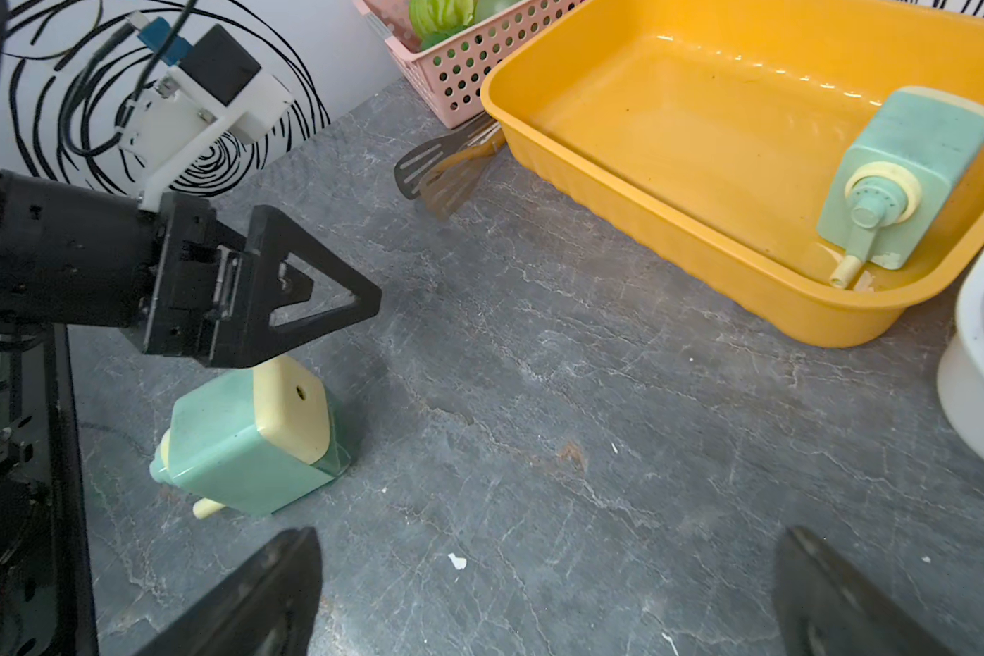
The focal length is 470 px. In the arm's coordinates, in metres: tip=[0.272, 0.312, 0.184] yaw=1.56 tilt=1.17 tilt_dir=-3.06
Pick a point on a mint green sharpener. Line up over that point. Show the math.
Mint green sharpener: pixel (251, 449)
Going straight down, the gripper lands at: (629, 640)
Error right in the picture ≈ -0.183 m
Error up in the picture ≈ 0.073 m
Picture right, in the arm's axes = (cos(yaw), sin(yaw)) = (cos(1.56), sin(1.56)) = (0.011, 1.000)
Picture up, in the arm's axes = (-sin(yaw), cos(yaw)) = (-1.000, 0.011)
Move = error right × picture right + error up × picture up = -0.183 × (0.011, 1.000) + 0.073 × (-1.000, 0.011) = (-0.075, -0.182) m
New position = tip + move = (0.272, 0.312) + (-0.075, -0.182) = (0.197, 0.130) m
Distance to move = √((-0.075)² + (-0.182)²) = 0.197 m
Lined up before the move (within 0.02 m)? 0.197 ≥ 0.02, so no
